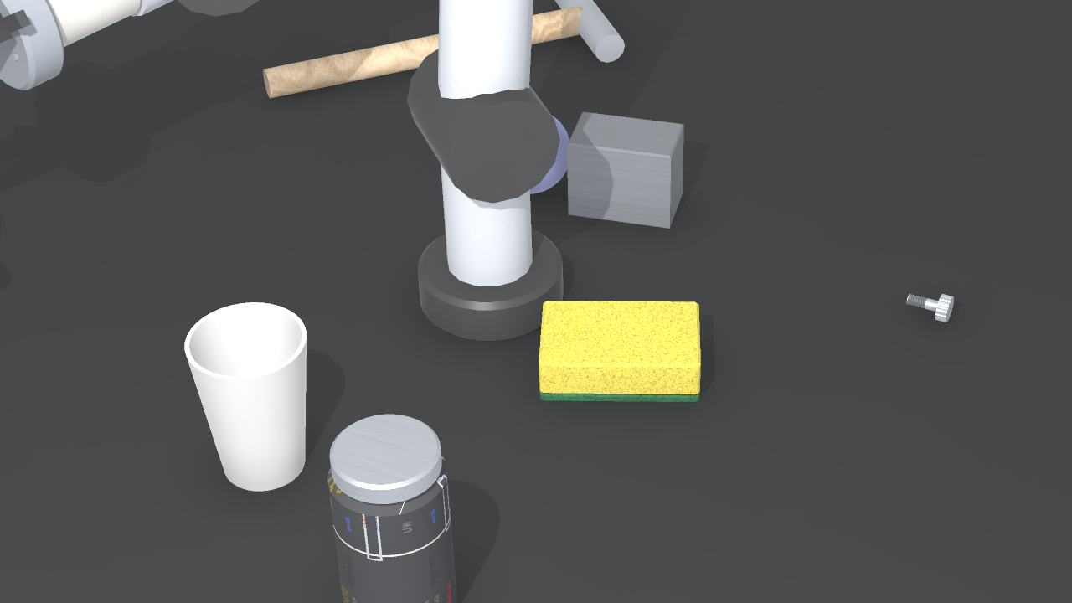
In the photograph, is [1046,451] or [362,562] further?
[1046,451]

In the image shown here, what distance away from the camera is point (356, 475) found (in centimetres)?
110.4

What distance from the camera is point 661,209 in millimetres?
1488

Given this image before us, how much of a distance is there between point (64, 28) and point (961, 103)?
76.4 centimetres

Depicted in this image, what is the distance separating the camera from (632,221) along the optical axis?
1.502 metres

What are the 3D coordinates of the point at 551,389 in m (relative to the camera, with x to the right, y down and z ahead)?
(0.011, 0.060, 1.338)

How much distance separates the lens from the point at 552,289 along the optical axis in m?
1.396

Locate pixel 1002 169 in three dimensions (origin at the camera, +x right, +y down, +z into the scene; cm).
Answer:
(36.8, -10.4, 154.8)

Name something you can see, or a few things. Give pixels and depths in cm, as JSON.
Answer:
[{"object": "hammer", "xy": [415, 49], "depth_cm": 167.4}, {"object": "sponge", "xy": [620, 351], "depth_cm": 133.3}]

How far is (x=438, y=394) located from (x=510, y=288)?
0.094 meters

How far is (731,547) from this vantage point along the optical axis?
1.231 meters

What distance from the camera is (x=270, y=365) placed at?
50.78 inches

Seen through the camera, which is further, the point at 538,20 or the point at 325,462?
the point at 538,20

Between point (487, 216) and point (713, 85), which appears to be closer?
point (487, 216)

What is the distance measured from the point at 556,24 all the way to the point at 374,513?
2.317ft

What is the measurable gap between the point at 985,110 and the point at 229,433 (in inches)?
28.17

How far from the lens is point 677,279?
4.753 feet

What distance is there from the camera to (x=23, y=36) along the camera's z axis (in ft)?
3.868
